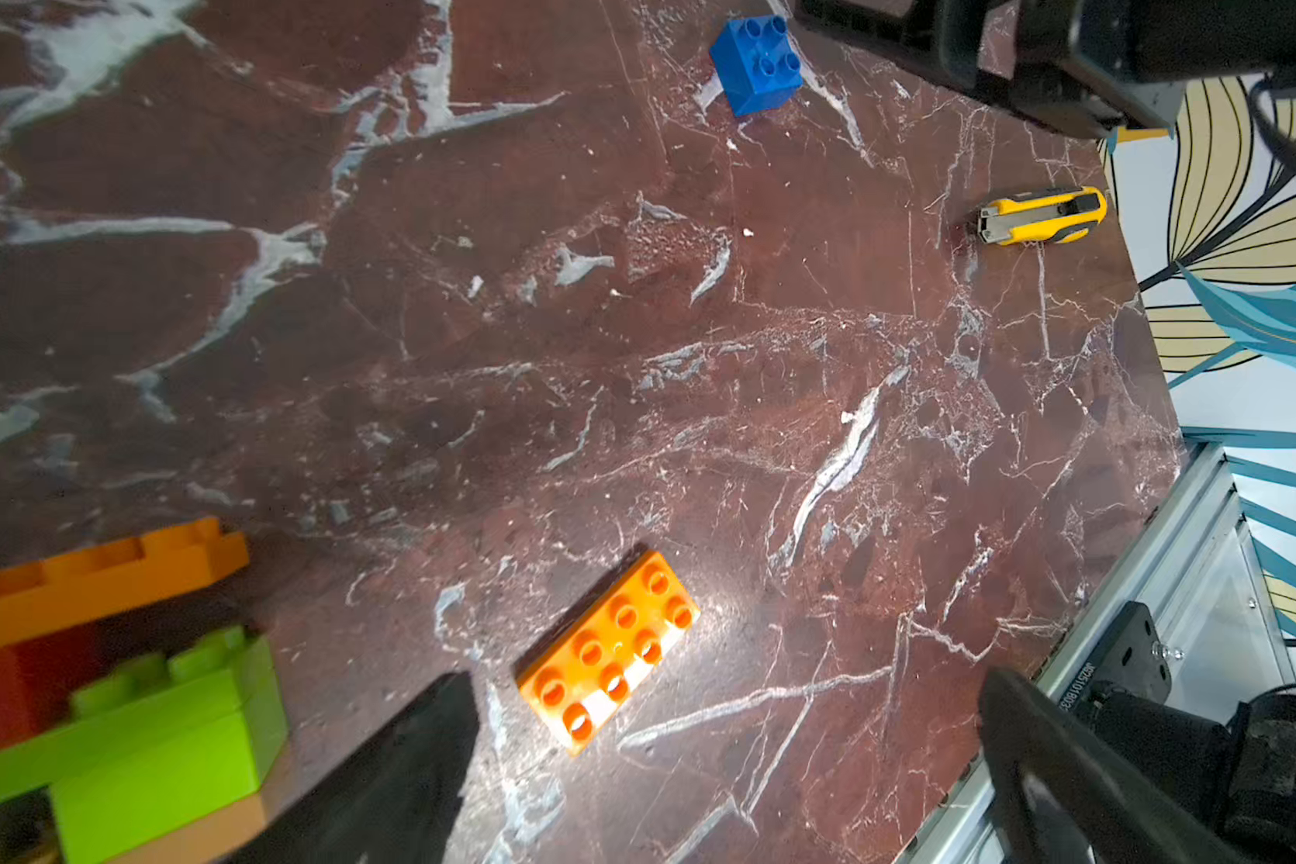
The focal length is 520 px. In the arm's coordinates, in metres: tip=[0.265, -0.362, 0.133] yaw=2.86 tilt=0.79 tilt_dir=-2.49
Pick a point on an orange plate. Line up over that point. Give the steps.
Orange plate: pixel (580, 681)
Going straight down, the gripper lands at: (562, 583)
Offset right in the picture ≈ 0.005 m
Offset up in the picture ≈ -0.031 m
Picture right, in the arm's axes = (cos(yaw), sin(yaw)) = (cos(2.86), sin(2.86)) = (-0.961, 0.278)
Picture up, in the arm's axes = (-sin(yaw), cos(yaw)) = (-0.278, -0.961)
Move = offset right × picture right + offset up × picture up = 0.005 × (-0.961, 0.278) + (-0.031) × (-0.278, -0.961) = (0.004, 0.031) m
Target = tip + move = (0.265, -0.362) + (0.004, 0.031) = (0.269, -0.331) m
Distance to move = √(0.004² + 0.031²) = 0.031 m
Lined up before the move (within 0.02 m)? 0.031 ≥ 0.02, so no
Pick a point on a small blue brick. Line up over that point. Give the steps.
Small blue brick: pixel (755, 60)
Going straight down, the gripper lands at: (562, 583)
Offset right in the picture ≈ 0.073 m
Offset up in the picture ≈ 0.214 m
Picture right, in the arm's axes = (cos(yaw), sin(yaw)) = (cos(2.86), sin(2.86)) = (-0.961, 0.278)
Picture up, in the arm's axes = (-sin(yaw), cos(yaw)) = (-0.278, -0.961)
Move = offset right × picture right + offset up × picture up = 0.073 × (-0.961, 0.278) + 0.214 × (-0.278, -0.961) = (-0.130, -0.185) m
Target = tip + move = (0.265, -0.362) + (-0.130, -0.185) = (0.135, -0.547) m
Distance to move = √((-0.130)² + (-0.185)²) = 0.226 m
Lined up before the move (within 0.02 m)? 0.226 ≥ 0.02, so no
